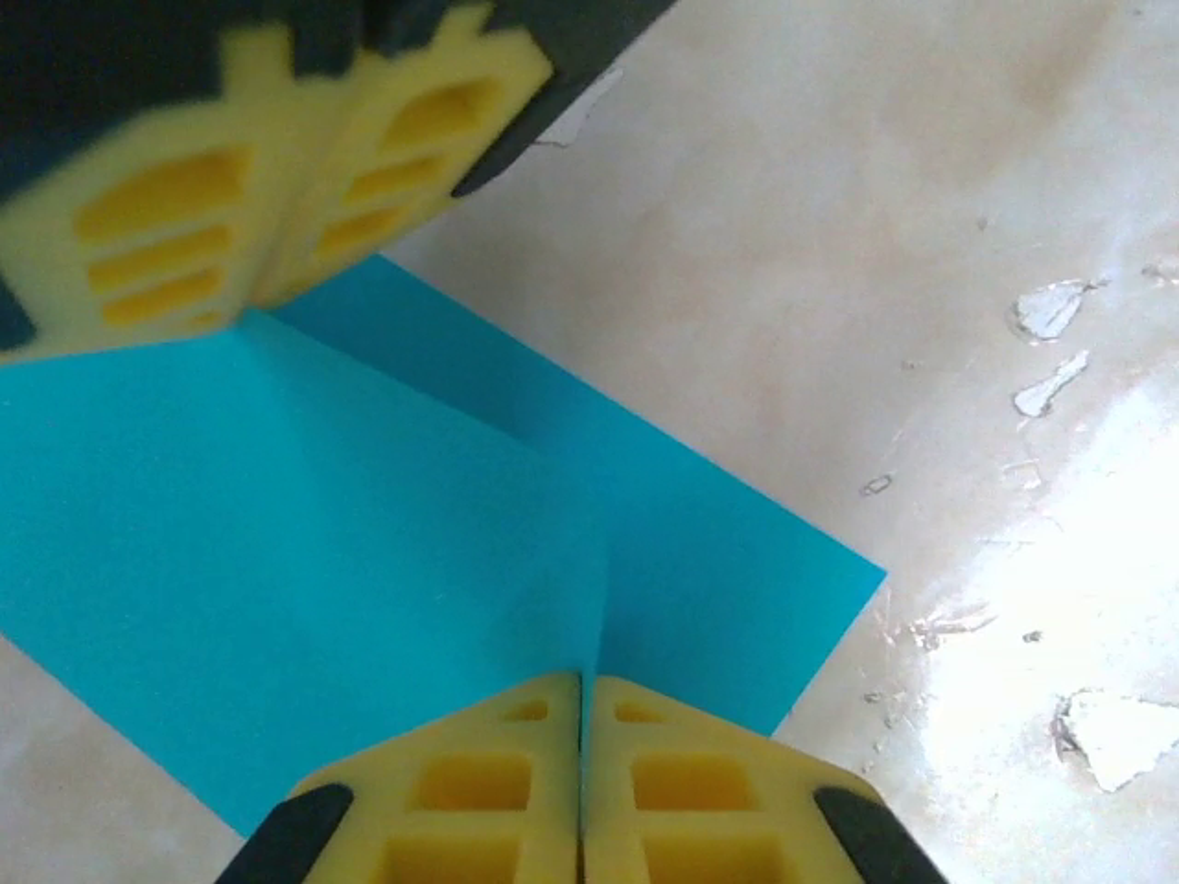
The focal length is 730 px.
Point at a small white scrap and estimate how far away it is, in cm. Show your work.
Pixel: (1034, 400)
Endpoints: (1020, 411), (1088, 364)
Size in pixels = √((1088 − 1020)² + (411 − 364)²) = 83 px
Real size ≈ 1.0 cm
Depth = focal length × real size ÷ size in pixels = 730 × 1.0 ÷ 83 = 8.8 cm
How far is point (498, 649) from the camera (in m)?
0.113
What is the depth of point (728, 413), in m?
0.105
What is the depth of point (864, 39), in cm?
9.8
